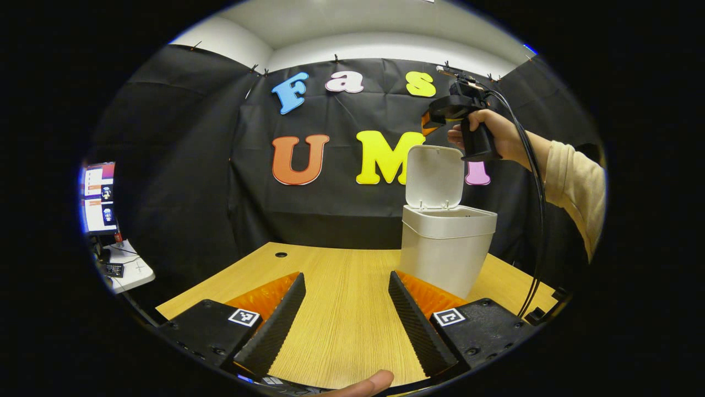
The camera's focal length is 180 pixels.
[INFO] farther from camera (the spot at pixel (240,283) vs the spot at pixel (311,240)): The spot at pixel (311,240)
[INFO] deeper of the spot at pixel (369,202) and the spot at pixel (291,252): The spot at pixel (369,202)
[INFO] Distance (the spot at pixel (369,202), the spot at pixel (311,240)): 34.4 centimeters
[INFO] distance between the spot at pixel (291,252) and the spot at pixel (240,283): 30.1 centimeters
